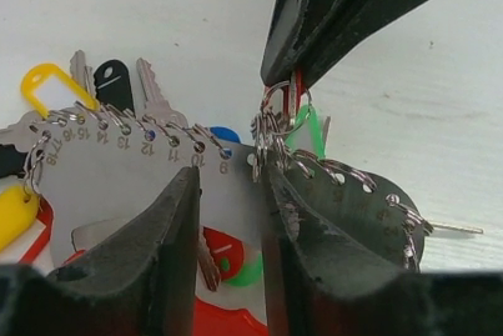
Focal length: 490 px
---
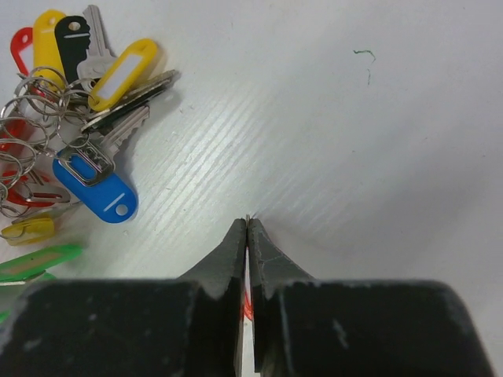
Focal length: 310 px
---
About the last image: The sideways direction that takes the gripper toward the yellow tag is left.
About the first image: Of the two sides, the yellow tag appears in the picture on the left.
